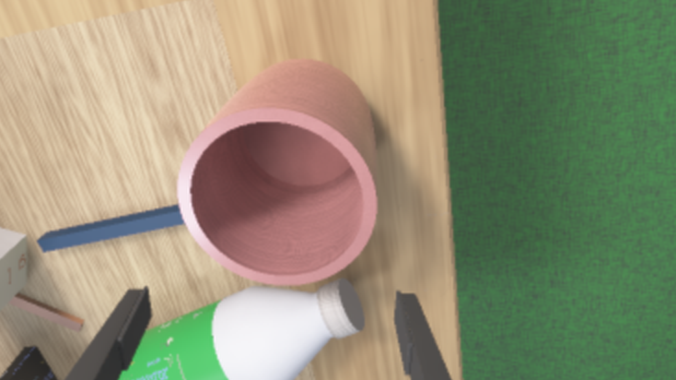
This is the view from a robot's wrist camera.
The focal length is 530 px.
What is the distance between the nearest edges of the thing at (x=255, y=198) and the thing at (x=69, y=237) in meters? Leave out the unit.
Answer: 0.028
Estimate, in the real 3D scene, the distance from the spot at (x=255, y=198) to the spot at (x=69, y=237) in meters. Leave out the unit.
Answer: 0.130
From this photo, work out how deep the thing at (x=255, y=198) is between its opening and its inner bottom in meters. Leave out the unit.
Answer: 0.076
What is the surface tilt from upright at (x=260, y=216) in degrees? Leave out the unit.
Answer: 2
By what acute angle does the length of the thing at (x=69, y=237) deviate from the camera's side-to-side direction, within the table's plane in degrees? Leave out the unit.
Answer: 15
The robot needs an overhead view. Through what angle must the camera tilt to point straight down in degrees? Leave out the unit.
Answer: 28
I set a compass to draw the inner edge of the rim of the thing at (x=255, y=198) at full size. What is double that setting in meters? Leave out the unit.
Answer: 0.067
